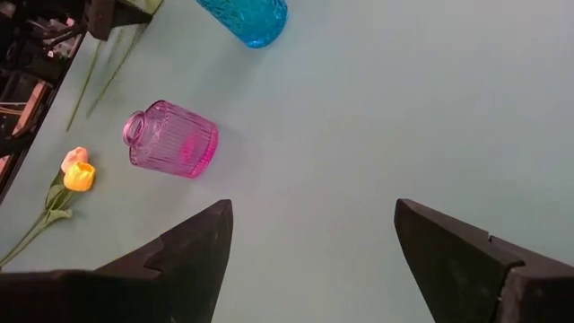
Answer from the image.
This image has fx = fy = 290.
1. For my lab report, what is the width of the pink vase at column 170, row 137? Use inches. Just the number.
3.5
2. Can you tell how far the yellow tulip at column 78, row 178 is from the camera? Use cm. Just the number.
40.5
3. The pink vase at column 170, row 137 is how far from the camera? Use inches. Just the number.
10.8
